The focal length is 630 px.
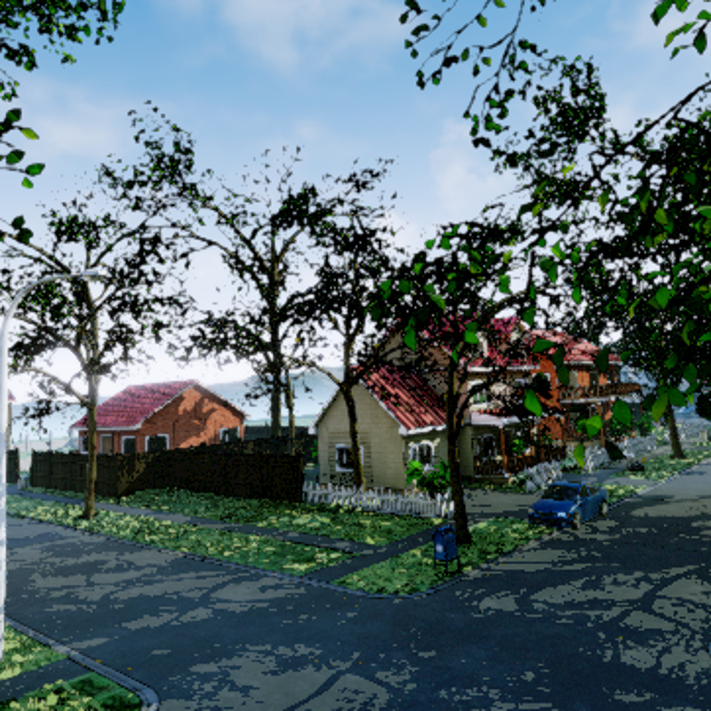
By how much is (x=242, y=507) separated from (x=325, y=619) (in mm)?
16108

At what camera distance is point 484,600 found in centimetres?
1711

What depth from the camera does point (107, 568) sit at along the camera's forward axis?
72.5ft

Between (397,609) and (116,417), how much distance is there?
3907 centimetres

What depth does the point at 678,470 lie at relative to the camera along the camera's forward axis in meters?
37.5

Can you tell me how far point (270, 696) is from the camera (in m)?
12.3

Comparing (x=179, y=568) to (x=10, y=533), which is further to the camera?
(x=10, y=533)

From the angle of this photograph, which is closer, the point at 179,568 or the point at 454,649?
the point at 454,649

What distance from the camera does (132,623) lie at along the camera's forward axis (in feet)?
54.4

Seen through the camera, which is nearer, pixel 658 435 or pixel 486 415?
pixel 486 415

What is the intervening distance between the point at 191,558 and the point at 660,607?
49.1 feet

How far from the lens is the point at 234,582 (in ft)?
64.8

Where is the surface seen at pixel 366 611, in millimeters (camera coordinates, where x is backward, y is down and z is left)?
(-16639, 6389, -219)

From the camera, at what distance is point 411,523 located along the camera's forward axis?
25.9m

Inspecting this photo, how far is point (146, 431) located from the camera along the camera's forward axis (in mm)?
47887

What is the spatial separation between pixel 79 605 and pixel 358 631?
837cm

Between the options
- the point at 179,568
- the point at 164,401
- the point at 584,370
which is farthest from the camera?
the point at 584,370

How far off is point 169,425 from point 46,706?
3826 cm

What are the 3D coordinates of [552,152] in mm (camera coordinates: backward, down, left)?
(-18581, -6159, -5876)

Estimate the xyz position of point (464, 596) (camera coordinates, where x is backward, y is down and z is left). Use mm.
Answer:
(-17511, 6280, -2835)

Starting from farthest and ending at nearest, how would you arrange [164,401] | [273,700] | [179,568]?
[164,401] > [179,568] > [273,700]

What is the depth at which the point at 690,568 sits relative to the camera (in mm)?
19003

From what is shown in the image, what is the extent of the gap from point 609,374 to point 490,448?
2507 cm
